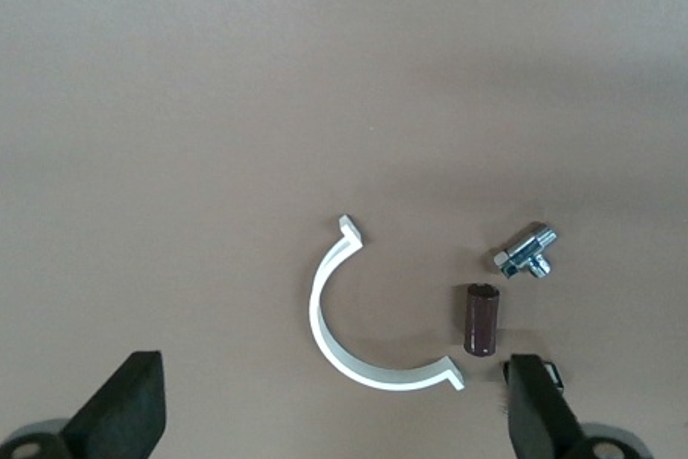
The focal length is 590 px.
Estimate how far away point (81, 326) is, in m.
0.564
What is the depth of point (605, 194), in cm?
53.2
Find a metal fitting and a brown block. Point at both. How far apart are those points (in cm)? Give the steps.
Metal fitting: pixel (529, 253), depth ≈ 52.7 cm
Brown block: pixel (481, 320), depth ≈ 53.8 cm
Offset across the image ≈ 7.5 cm
Depth offset = 53.8 - 52.7 = 1.1 cm
Straight-line distance = √(offset across the image² + depth offset²) = √(7.5² + 1.1²) = 7.6 cm
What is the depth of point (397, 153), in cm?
52.3
